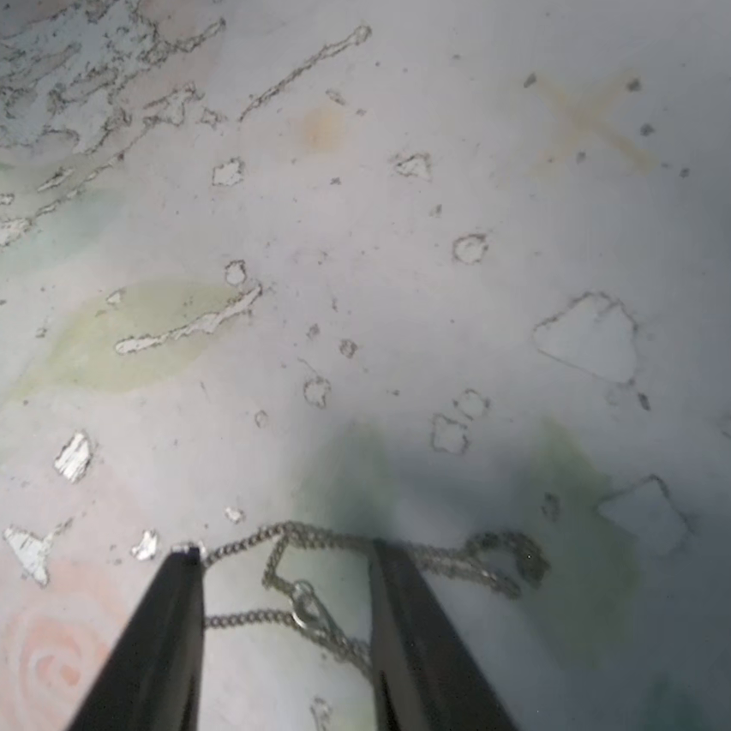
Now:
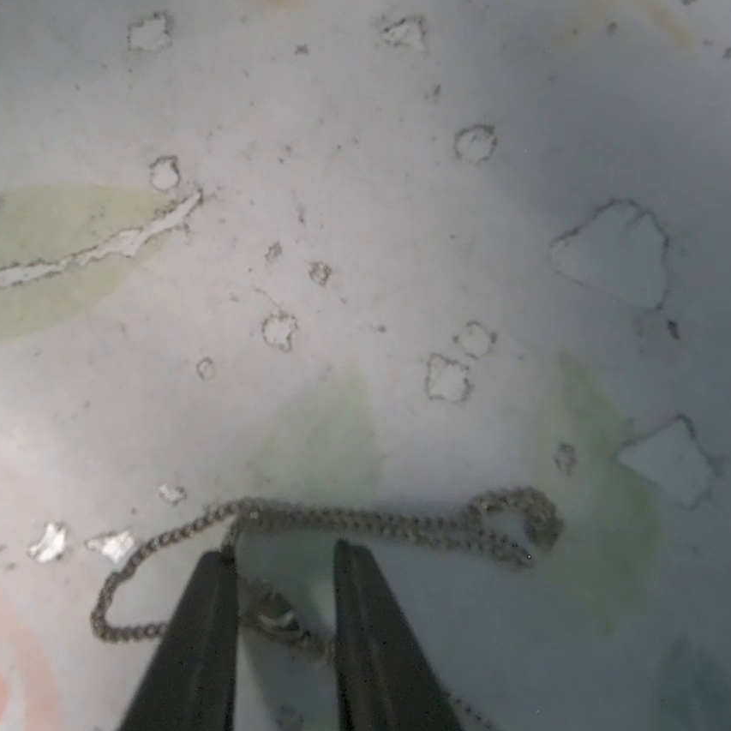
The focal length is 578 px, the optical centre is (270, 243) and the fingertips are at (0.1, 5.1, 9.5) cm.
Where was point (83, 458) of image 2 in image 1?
[172, 483]
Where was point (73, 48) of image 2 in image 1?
[175, 185]
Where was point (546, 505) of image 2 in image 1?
[533, 546]
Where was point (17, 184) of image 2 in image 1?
[135, 280]
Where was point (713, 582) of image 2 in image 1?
[689, 627]
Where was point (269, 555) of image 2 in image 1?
[306, 567]
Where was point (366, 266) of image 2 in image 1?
[383, 343]
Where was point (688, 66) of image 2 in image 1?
[649, 184]
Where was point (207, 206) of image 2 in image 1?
[265, 296]
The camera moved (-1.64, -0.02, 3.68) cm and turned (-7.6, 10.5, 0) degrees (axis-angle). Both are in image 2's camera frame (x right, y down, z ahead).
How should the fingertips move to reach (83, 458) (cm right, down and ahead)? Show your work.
Same point in image 1: (172, 483)
Lens distortion: small, but non-square pixels can throw off triangulation
Estimated depth ≈ 10.5 cm
Right of the camera ≈ -3.4 cm
Down from the camera ≈ 3.6 cm
Offset = (right, down, depth) − fingertips = (-3.4, 3.6, 10.5) − (0.1, 5.1, 9.5) = (-3.5, -1.5, 1.0) cm
Between the fingers? maybe
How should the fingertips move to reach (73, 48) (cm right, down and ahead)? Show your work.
Same point in image 1: (175, 185)
Lens distortion: small, but non-square pixels can throw off triangulation
Estimated depth ≈ 11.1 cm
Right of the camera ≈ -3.8 cm
Down from the camera ≈ -3.5 cm
Offset = (right, down, depth) − fingertips = (-3.8, -3.5, 11.1) − (0.1, 5.1, 9.5) = (-3.9, -8.6, 1.6) cm
Between the fingers? no
